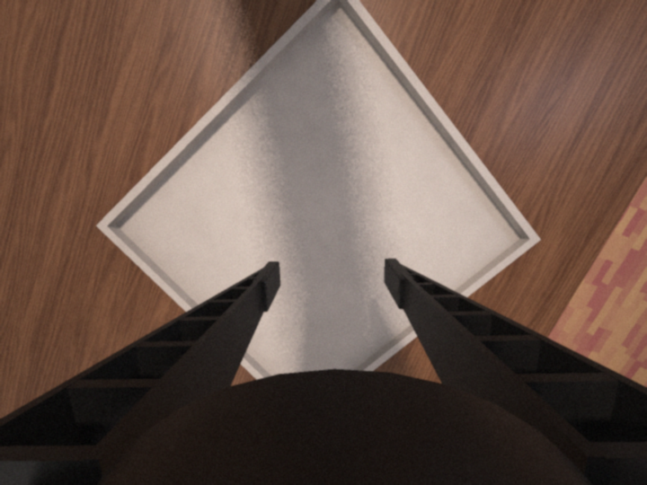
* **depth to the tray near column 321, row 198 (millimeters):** 254
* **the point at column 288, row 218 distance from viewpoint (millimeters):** 257
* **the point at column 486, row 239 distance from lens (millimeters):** 261
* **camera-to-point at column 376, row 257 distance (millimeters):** 264
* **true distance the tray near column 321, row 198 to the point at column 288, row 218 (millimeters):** 37
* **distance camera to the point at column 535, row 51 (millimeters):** 235
